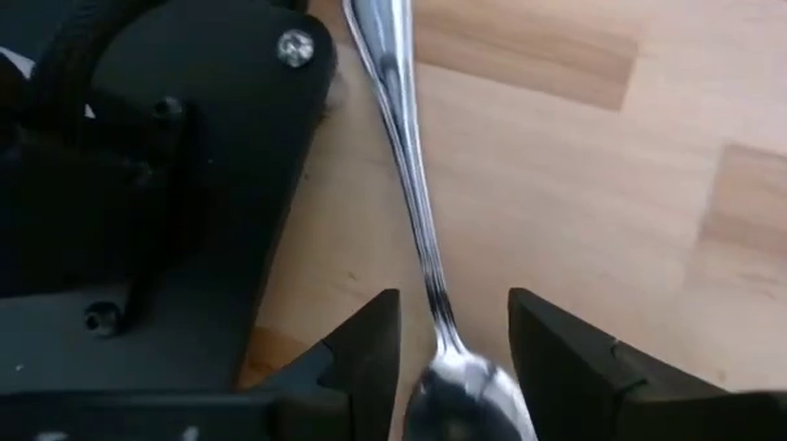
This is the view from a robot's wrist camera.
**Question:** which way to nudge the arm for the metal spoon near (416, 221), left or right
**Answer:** left

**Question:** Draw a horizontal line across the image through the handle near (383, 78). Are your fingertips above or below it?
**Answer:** below

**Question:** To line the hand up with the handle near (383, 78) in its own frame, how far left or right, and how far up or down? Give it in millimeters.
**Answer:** left by 21, then up by 57

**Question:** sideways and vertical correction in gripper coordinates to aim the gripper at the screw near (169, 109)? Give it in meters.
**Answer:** left by 0.076, then up by 0.050

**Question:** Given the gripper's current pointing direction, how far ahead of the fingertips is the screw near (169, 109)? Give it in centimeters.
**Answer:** 1.8

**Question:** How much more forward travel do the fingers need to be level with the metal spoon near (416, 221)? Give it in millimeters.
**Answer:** 23

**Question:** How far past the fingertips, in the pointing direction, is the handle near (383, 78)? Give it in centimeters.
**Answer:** 3.9

